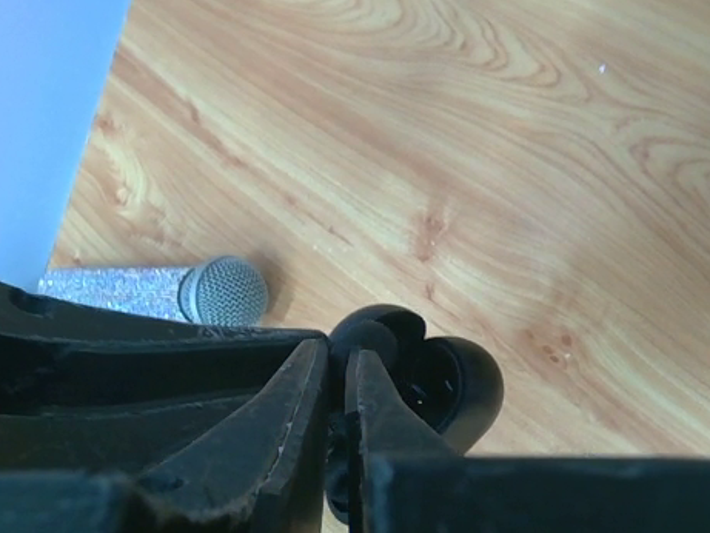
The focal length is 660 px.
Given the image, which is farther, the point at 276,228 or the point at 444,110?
the point at 276,228

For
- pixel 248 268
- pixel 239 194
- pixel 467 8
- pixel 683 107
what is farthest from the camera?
pixel 239 194

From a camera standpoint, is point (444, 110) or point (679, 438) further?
point (444, 110)

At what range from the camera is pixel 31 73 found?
55.4 cm

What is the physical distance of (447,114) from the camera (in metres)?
0.352

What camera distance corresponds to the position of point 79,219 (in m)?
0.560

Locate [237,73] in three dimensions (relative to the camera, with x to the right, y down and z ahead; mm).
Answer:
(-78, -129, 445)

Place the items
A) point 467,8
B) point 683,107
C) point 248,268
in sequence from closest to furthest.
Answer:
point 683,107, point 467,8, point 248,268

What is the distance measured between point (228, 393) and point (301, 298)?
258 mm

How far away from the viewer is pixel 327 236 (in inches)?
15.82

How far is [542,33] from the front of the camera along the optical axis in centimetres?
32.0

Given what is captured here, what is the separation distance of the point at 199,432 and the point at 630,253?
22.6cm

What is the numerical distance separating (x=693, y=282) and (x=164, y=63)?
0.387m

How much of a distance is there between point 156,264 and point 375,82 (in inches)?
8.92

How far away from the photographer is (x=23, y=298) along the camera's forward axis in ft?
0.461

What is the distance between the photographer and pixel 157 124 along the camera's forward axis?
49.6 centimetres

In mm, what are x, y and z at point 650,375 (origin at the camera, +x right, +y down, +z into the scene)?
(133, 49, 293)

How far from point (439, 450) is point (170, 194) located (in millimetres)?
436

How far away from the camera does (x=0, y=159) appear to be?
0.578m

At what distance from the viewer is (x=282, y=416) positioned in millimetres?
97

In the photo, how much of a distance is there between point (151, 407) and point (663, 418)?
0.238m

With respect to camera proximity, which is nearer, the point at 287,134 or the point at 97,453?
the point at 97,453

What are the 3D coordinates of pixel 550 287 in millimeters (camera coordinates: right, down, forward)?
(95, 10, 320)
